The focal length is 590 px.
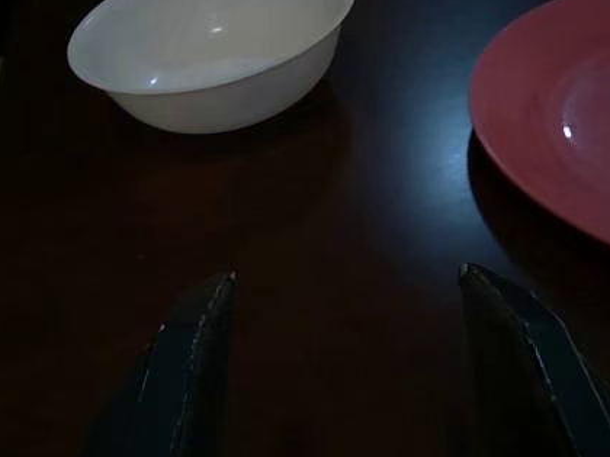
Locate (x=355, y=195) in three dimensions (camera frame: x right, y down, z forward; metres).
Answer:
(0.022, -0.015, 0.258)

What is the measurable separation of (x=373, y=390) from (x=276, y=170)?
0.12 meters

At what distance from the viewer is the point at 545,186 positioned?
0.728 ft

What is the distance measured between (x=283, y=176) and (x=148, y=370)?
20.2 cm

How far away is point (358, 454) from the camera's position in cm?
18.2

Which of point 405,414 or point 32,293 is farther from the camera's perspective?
point 32,293

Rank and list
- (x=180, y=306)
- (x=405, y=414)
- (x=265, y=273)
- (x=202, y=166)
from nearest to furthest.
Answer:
(x=180, y=306), (x=405, y=414), (x=265, y=273), (x=202, y=166)

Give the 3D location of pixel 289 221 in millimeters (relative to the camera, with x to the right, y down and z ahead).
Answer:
(-7, -3, 255)

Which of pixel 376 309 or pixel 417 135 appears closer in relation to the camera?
pixel 376 309

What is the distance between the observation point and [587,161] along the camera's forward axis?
0.24 m

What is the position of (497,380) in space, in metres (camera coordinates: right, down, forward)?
(0.029, 0.023, 0.090)

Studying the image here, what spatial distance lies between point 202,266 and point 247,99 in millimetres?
80

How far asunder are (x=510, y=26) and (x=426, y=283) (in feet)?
0.49

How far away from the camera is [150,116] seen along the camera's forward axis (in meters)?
0.28

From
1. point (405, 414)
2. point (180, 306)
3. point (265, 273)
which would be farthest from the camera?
point (265, 273)

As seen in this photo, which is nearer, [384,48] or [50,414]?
[50,414]

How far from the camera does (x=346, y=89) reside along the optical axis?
0.31 metres

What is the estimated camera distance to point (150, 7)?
0.35m

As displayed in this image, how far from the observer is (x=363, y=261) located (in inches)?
9.16

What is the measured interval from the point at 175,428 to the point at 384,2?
1.148 feet

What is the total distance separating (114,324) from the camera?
236 mm

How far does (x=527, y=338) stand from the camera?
8.0 centimetres

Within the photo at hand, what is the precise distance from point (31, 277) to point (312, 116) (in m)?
0.15
